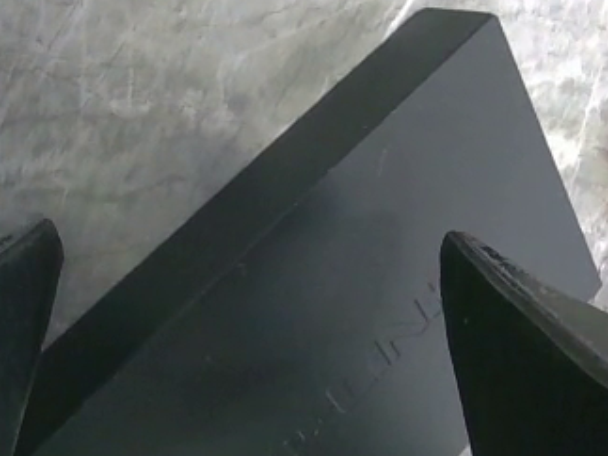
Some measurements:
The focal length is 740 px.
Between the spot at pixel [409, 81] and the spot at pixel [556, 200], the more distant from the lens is the spot at pixel [556, 200].
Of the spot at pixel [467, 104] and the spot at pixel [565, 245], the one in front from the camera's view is the spot at pixel [467, 104].
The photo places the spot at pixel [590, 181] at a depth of 25.0 cm.
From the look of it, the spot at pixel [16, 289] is 12.8 cm from the camera.
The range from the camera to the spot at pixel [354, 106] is 16.7 cm.
